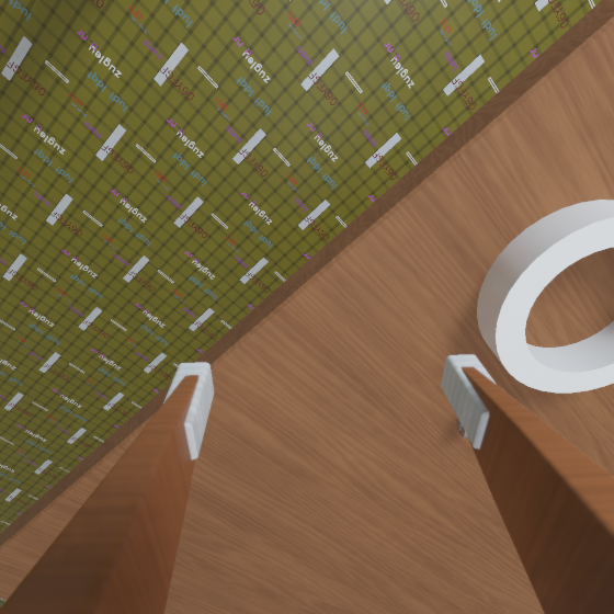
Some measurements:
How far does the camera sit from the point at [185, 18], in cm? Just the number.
81.2
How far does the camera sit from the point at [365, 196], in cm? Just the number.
100.7
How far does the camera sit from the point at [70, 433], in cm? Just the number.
138.2
